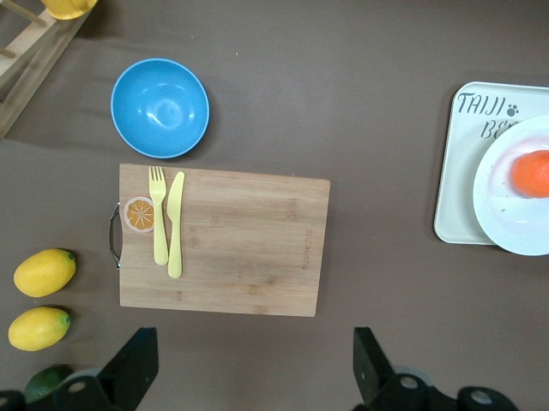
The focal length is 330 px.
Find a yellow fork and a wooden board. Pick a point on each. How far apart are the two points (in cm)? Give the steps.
Yellow fork: pixel (159, 215), depth ~ 52.1 cm
Wooden board: pixel (241, 244), depth ~ 54.5 cm
Offset across the image ~ 13.6 cm
Depth offset = 54.5 - 52.1 = 2.4 cm
Straight-line distance = sqrt(offset across the image**2 + depth offset**2) = sqrt(13.6**2 + 2.4**2) = 13.8 cm
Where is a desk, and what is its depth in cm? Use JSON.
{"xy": [343, 103], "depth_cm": 52.5}
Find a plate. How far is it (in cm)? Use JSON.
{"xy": [508, 216], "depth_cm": 57.4}
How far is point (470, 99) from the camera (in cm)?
53.4
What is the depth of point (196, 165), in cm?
53.0
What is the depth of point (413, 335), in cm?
60.6
